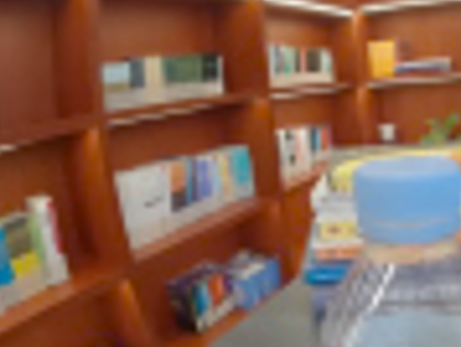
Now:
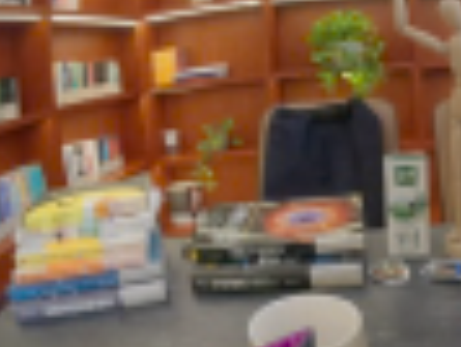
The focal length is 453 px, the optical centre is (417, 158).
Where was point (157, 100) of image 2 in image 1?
[374, 93]
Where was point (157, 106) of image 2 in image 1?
[374, 98]
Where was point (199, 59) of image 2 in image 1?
[417, 53]
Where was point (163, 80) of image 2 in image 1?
[382, 71]
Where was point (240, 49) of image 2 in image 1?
out of view
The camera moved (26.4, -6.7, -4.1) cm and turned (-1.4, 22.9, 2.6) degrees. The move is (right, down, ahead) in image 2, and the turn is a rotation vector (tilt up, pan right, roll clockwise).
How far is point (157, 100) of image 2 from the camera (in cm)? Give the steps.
Match in image 1: (374, 93)
Lens distortion: too large to triangulate
Depth ≈ 234.1 cm
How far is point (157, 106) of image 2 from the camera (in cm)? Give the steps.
Match in image 1: (374, 98)
Lens distortion: too large to triangulate
Depth ≈ 234.3 cm
